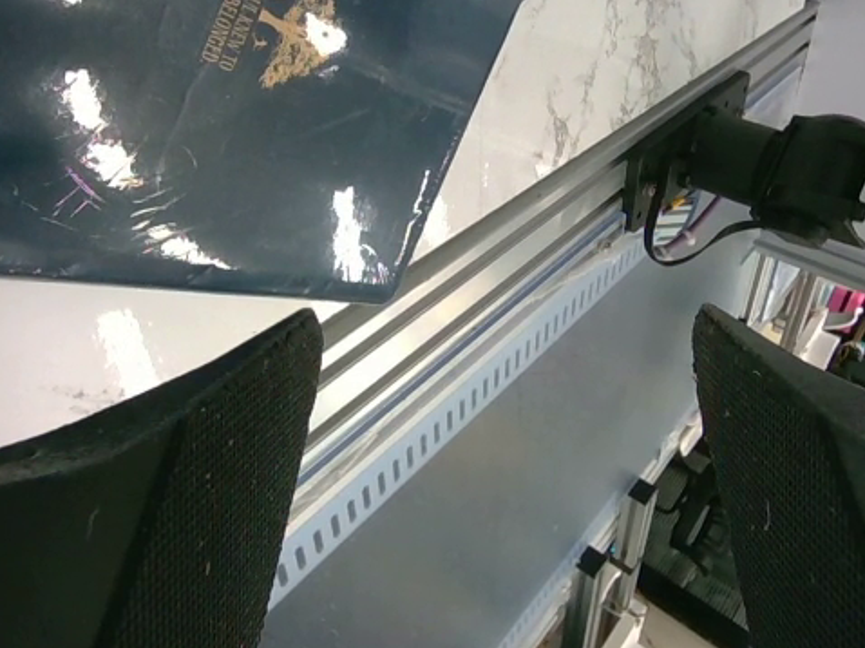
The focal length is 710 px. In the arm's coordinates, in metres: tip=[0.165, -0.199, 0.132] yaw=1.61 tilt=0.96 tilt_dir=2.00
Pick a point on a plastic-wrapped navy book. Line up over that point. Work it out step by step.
Plastic-wrapped navy book: at (216, 11)
Where the gripper would land: (245, 191)
Offset right in the image ≈ 0.002 m
Offset up in the image ≈ 0.050 m
Image right, in the arm's axes = (cos(yaw), sin(yaw)) = (cos(1.61), sin(1.61)) = (-0.039, 0.999)
Image up, in the arm's axes = (-sin(yaw), cos(yaw)) = (-0.999, -0.039)
Move = offset right × image right + offset up × image up = 0.002 × (-0.039, 0.999) + 0.050 × (-0.999, -0.039) = (-0.050, 0.000) m
New position = tip + move = (0.165, -0.199) + (-0.050, 0.000) = (0.115, -0.199) m
Distance to move = √((-0.050)² + 0.000²) = 0.050 m
Already lined up (within 0.02 m)? 0.050 ≥ 0.02, so no
